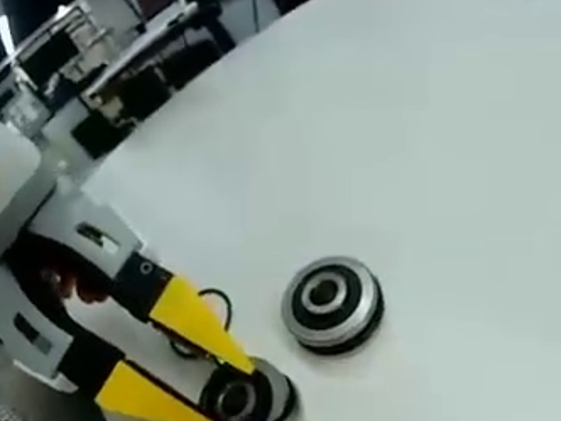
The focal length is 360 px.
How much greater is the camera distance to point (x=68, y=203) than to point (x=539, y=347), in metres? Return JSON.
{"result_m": 0.047}
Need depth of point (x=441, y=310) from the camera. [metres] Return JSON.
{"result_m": 0.133}
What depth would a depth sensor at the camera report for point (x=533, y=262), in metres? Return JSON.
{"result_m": 0.125}
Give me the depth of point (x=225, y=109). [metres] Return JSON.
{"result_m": 0.404}
